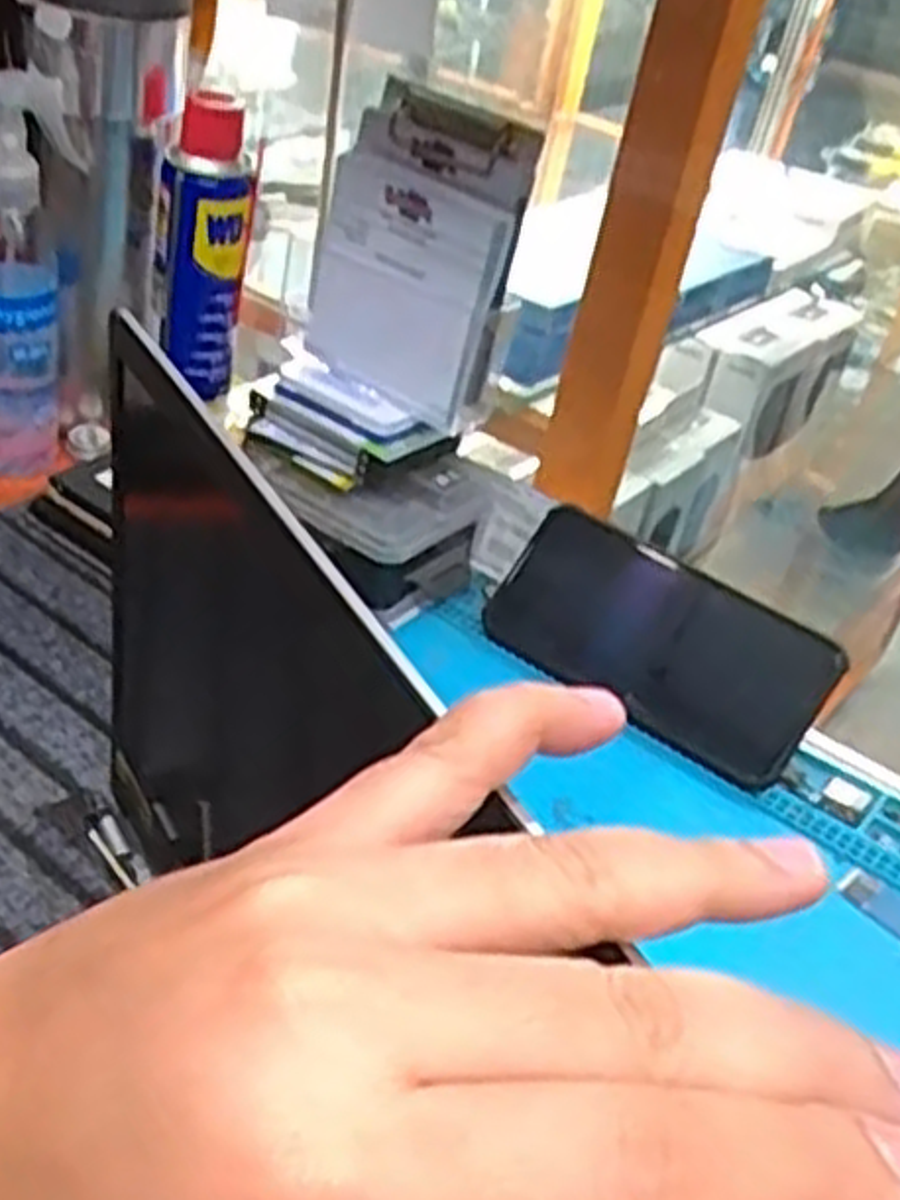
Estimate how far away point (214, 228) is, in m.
0.68
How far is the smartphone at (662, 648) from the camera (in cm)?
60.8
